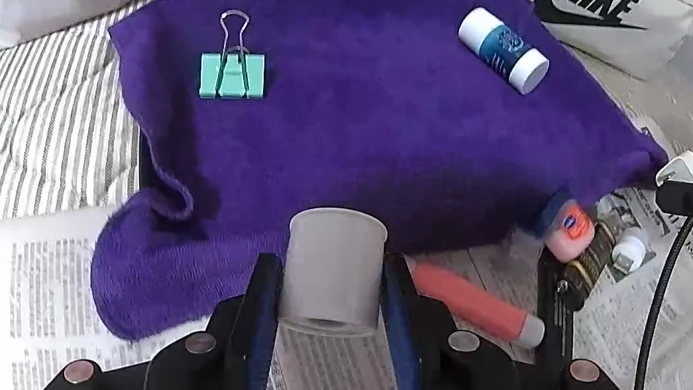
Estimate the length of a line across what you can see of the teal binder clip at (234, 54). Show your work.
True size ≈ 4.0 cm
Edges: (201, 54), (264, 55)
Size in the image = √((264 − 201)² + (55 − 54)²) = 63 px
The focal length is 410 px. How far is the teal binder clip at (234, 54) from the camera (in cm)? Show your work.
Distance = focal length × true size ÷ size in the image = 410 × 4.0 ÷ 63 = 26.0 cm
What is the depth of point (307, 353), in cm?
17.0
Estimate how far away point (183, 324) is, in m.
0.167
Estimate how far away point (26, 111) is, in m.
0.233
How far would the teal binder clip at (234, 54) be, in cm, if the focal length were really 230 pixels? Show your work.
Distance = focal length × true size ÷ size in the image = 230 × 4.0 ÷ 63 = 14.6 cm
